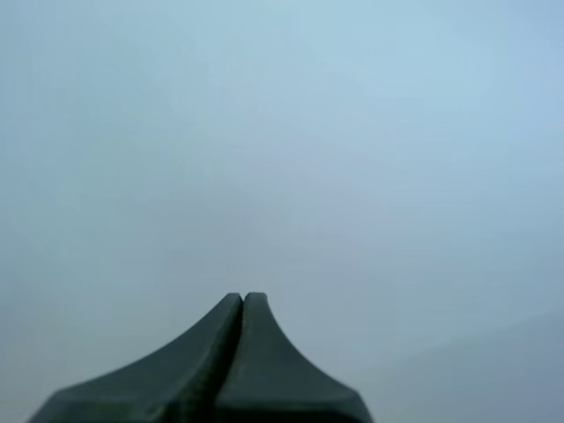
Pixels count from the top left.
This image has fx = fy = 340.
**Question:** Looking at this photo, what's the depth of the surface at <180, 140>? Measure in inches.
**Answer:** Its depth is about 14.2 in.

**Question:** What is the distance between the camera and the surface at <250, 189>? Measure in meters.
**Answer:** 0.358 m.

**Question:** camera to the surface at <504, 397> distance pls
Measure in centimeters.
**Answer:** 36.8 cm, roughly.

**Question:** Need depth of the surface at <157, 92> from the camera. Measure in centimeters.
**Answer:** It's about 35.1 cm away.

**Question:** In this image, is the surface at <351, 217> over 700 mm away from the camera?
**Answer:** no

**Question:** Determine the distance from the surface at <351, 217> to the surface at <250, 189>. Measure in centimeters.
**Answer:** 10.8 cm

